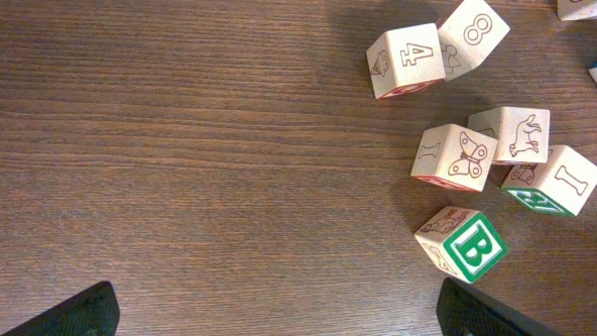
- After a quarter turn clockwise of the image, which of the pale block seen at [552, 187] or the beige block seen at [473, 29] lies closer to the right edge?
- the beige block
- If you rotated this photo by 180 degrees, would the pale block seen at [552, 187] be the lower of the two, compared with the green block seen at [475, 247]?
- yes
